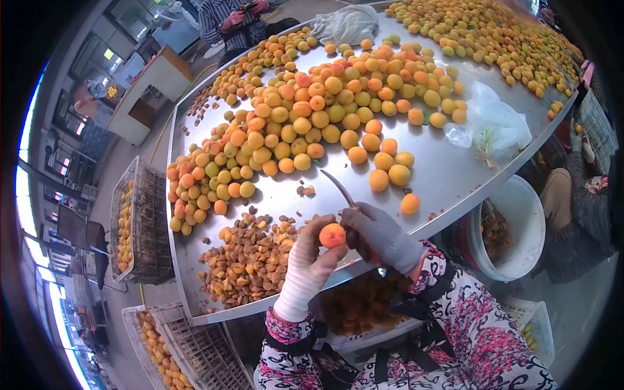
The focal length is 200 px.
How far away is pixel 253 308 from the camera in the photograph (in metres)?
0.377

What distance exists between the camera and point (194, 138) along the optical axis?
2.311 ft

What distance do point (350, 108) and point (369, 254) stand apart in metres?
0.361

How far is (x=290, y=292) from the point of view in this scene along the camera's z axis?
0.267 meters

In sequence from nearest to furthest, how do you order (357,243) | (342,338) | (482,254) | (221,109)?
(357,243) < (482,254) < (342,338) < (221,109)

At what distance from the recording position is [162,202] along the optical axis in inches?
27.34

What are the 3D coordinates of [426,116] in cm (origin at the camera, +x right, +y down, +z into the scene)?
(28.9, -22.8, 45.7)

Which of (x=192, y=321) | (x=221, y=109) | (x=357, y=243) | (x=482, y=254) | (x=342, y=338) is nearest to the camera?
(x=357, y=243)

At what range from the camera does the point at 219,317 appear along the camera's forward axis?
15.35 inches

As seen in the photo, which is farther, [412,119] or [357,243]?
[412,119]

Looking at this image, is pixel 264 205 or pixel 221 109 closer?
pixel 264 205

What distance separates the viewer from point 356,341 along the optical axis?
46.5 centimetres

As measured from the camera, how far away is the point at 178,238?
525 millimetres

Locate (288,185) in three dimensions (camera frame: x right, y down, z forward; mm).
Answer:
(-81, -37, 508)

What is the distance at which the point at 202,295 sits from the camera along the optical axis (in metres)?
0.474

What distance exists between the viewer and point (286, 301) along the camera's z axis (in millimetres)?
269

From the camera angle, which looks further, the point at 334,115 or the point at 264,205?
the point at 264,205

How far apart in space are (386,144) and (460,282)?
333 millimetres

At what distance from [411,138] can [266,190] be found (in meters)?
0.411

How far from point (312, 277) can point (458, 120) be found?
51.4 centimetres

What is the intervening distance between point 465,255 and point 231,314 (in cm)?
68.4

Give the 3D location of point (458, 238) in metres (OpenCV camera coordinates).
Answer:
(0.455, 0.128, 0.536)

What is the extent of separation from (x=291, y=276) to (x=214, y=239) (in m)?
0.369
